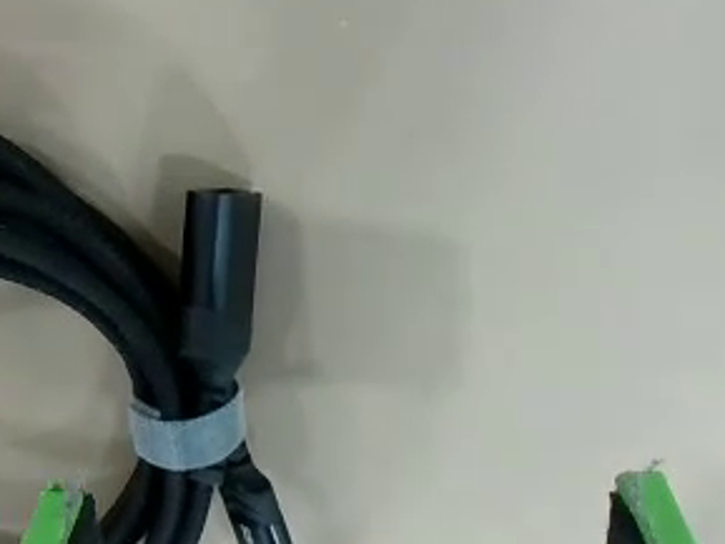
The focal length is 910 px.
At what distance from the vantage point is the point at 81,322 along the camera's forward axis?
7.00 inches

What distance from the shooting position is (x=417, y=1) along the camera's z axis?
0.536ft

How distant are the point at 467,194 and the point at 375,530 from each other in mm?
81

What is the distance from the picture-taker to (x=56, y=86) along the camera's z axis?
16.1cm

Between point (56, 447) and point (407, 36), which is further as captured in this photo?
point (56, 447)

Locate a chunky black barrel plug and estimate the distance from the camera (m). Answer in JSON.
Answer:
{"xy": [216, 256], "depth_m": 0.158}

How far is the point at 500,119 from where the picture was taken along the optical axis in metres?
0.173

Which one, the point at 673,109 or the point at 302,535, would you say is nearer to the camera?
the point at 673,109

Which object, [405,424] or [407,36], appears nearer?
[407,36]

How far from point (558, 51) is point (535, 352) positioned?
6.4 cm

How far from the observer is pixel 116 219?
171 mm

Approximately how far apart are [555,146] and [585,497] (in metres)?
0.086

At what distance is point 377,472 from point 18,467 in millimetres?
79

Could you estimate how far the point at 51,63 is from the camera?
0.523 feet

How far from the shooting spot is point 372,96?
169 millimetres

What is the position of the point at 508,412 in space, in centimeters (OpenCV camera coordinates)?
(3.2, 3.1, 19.6)

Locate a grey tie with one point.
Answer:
(186, 434)

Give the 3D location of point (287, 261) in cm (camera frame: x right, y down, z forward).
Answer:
(-1.5, -0.2, 17.8)

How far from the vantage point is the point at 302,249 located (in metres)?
0.178
